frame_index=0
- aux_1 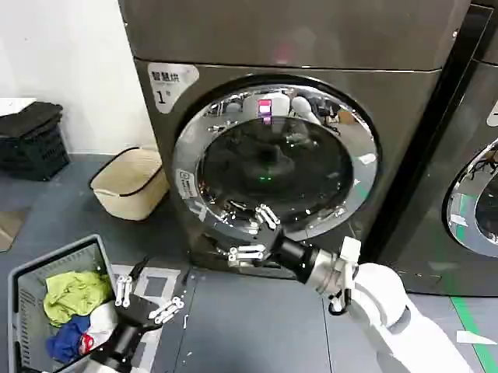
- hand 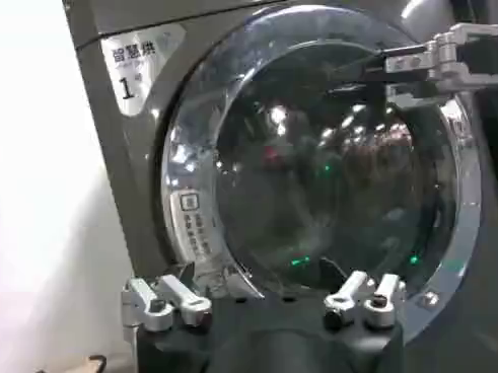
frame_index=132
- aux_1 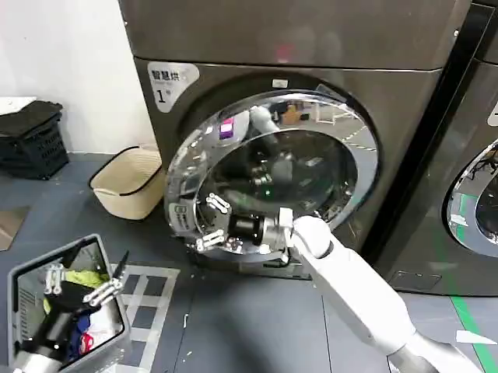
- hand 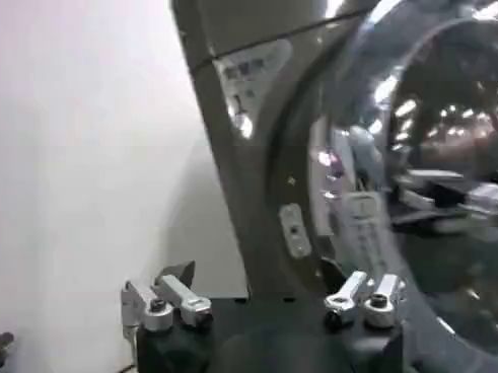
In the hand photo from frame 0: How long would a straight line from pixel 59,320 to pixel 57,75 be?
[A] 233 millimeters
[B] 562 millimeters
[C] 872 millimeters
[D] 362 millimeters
C
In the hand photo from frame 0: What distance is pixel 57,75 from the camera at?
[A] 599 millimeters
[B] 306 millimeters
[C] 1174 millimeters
C
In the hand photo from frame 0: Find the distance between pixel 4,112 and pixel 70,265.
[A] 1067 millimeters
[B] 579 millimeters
B
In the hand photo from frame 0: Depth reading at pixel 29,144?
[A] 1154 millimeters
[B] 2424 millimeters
A
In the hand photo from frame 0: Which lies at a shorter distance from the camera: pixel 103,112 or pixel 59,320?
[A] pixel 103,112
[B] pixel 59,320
A
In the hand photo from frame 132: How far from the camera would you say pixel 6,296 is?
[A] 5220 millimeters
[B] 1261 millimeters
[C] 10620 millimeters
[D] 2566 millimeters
B
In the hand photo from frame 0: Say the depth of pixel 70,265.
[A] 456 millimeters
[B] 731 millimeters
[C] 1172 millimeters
C
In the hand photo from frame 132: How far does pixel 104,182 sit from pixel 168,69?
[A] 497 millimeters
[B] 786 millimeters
A
